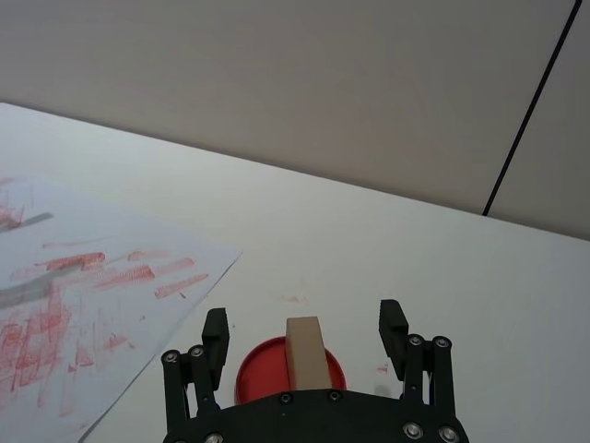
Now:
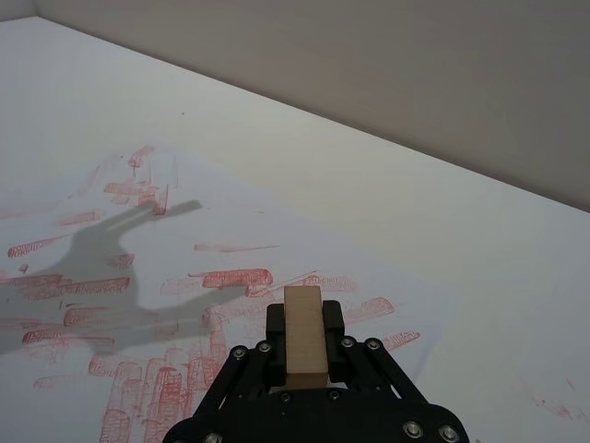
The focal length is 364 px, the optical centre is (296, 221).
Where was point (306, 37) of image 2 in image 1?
[141, 80]
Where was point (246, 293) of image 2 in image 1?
[82, 269]
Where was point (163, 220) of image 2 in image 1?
[17, 229]
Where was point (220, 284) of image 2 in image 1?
[61, 266]
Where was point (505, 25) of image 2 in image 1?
[268, 62]
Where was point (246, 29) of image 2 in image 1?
[94, 77]
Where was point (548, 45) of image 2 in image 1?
[297, 74]
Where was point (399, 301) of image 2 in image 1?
[200, 258]
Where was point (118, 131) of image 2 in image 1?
out of view
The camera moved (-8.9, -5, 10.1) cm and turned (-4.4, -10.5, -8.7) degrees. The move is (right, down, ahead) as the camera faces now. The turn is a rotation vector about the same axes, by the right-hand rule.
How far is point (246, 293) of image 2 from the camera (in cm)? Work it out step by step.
In image 1: (82, 269)
Lens distortion: small
Without the rotation = (82, 269) rotated by (4.4, 10.5, 8.7) degrees = (162, 213)
Parallax in x = 162 - 246 = -84 px
Pixels from centre = 162 - 296 = -134 px
Depth = (focal length * move right - pixels from centre * move ahead) / parallax = (364 * (-8.9) - (-134) * 10.1) / (-84) = (-3239.6 - (-1353.4)) / (-84) = -1886.2 / (-84) = 22.5 cm
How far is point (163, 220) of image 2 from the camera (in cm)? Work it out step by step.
In image 1: (17, 229)
Lens distortion: small
Without the rotation = (17, 229) rotated by (4.4, 10.5, 8.7) degrees = (113, 169)
Parallax in y = 169 - 220 = -51 px
Pixels from centre = 169 - 221 = -52 px
Depth = (focal length * move down - pixels from centre * move ahead) / parallax = (364 * (-5) - (-52) * 10.1) / (-51) = (-1820 - (-525.2)) / (-51) = -1294.8 / (-51) = 25.4 cm
